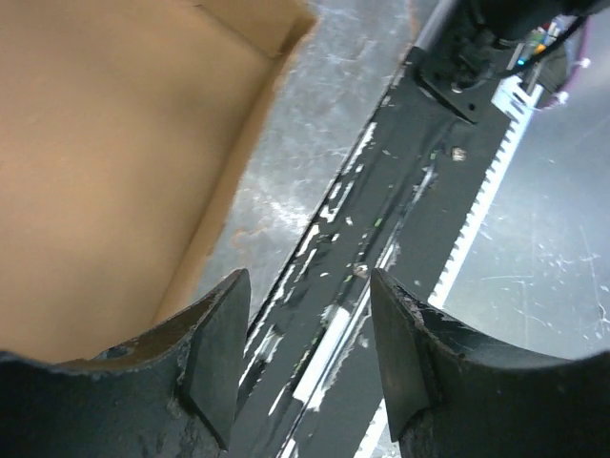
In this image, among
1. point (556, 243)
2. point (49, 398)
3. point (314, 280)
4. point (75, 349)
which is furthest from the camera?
point (556, 243)

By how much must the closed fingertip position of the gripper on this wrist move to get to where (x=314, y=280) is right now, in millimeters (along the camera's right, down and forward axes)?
(5, 17, 116)

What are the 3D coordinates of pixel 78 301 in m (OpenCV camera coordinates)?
(-0.137, 0.043, 0.217)

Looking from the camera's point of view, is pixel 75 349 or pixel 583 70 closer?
pixel 75 349

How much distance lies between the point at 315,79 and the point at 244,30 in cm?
5.8

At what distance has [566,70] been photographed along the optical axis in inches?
13.81

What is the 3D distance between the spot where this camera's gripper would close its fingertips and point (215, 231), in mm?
73

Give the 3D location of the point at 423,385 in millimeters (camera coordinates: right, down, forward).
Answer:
(23, 33, 77)

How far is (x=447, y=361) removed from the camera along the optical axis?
64 millimetres

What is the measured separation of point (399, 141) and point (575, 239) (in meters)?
0.205

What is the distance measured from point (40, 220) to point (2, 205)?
0.020 metres

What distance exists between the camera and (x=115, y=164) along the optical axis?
0.223 meters

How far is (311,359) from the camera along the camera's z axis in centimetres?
26.2

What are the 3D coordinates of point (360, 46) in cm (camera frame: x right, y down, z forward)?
(3.8, -13.8, 28.1)

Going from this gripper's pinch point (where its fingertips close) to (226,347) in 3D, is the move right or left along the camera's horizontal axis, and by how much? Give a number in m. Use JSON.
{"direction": "left", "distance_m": 0.022}

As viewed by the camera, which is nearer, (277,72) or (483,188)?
(277,72)

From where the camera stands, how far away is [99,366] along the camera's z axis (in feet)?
0.195

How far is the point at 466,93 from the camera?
11.96 inches

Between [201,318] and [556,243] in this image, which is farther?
[556,243]

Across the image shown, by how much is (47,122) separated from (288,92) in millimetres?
149

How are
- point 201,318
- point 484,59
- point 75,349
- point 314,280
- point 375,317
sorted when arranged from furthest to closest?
point 484,59 > point 314,280 > point 75,349 > point 375,317 > point 201,318

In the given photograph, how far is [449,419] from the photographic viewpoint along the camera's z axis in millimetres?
64

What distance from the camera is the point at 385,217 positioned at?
0.285 m

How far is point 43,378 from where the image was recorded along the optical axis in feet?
0.133

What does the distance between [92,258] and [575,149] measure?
415 mm

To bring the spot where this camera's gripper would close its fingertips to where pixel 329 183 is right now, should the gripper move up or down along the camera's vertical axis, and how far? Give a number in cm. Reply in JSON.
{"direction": "up", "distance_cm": 5.2}

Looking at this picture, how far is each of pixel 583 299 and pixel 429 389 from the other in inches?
14.35
